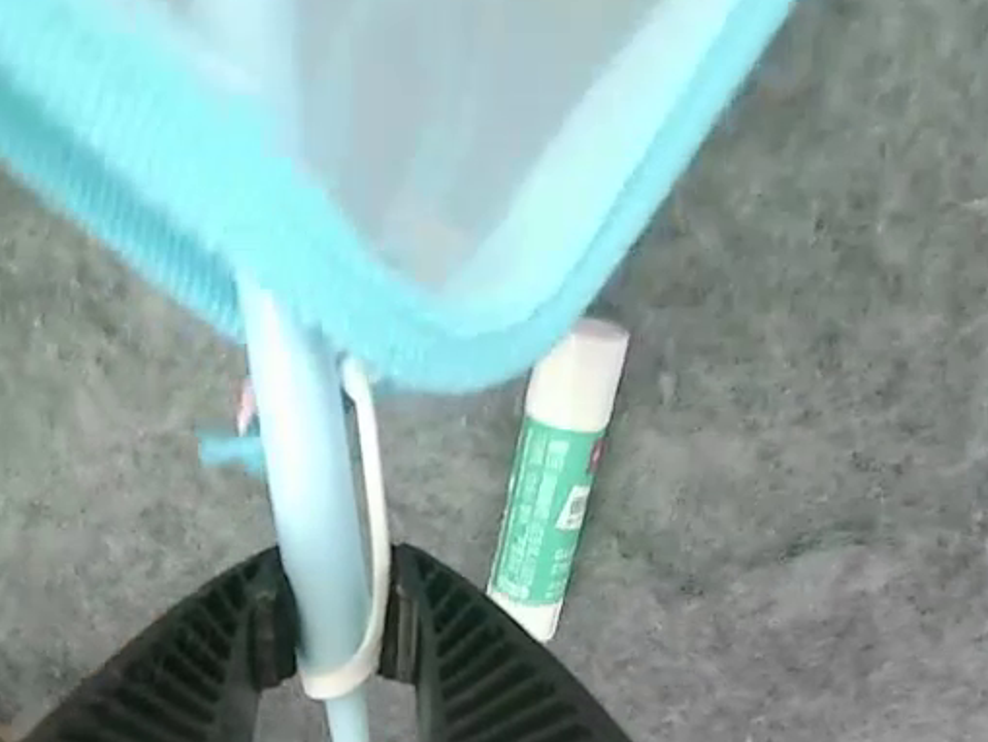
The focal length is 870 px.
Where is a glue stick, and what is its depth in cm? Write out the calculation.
Pixel: (571, 389)
Endpoints: (513, 465), (590, 485)
Apparent size = √((590 - 513)² + (485 - 465)²) = 80 px
True size ≈ 1.9 cm
Depth = focal length × true size / apparent size = 870 × 1.9 / 80 = 20.7 cm
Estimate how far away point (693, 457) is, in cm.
22.3
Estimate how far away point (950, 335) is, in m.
0.21
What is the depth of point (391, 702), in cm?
25.6
